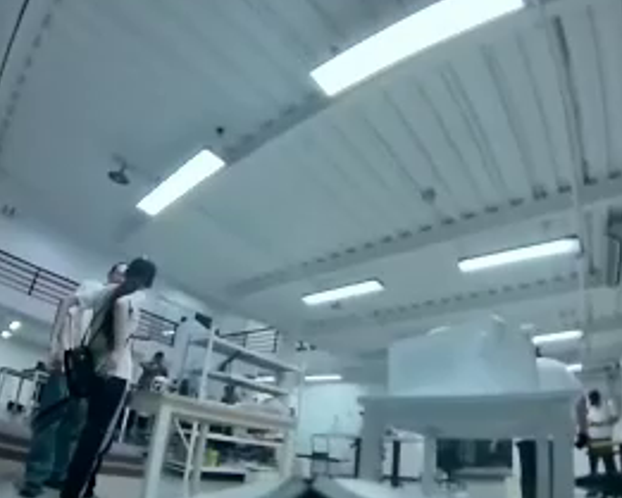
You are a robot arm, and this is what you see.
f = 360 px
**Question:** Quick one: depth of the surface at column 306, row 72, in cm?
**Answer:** 230.8 centimeters

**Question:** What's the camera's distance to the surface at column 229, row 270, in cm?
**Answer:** 474.4 centimeters

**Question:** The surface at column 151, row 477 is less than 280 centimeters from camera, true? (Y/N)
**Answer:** Y

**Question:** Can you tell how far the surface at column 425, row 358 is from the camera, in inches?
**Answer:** 44.0 inches

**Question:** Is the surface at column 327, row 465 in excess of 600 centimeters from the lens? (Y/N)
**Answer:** N

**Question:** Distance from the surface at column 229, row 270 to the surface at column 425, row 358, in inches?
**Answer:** 154.0 inches

